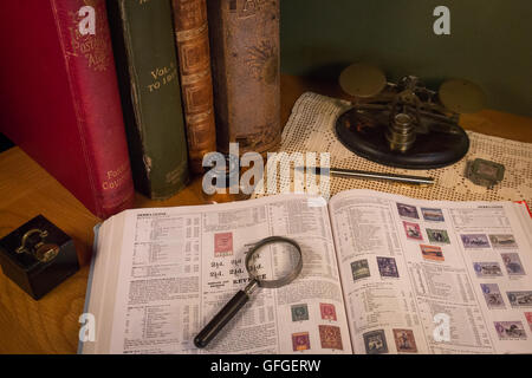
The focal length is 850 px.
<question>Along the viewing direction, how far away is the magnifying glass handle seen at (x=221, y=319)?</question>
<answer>about 68.5 cm</answer>
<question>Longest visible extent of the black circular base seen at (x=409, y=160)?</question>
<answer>about 13.1 cm</answer>
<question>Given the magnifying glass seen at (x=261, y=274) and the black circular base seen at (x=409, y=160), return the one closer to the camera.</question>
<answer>the magnifying glass</answer>
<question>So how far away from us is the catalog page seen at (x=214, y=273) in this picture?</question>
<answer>about 72.7 cm</answer>
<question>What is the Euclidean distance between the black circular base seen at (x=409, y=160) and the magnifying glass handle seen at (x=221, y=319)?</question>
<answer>about 26.7 cm</answer>
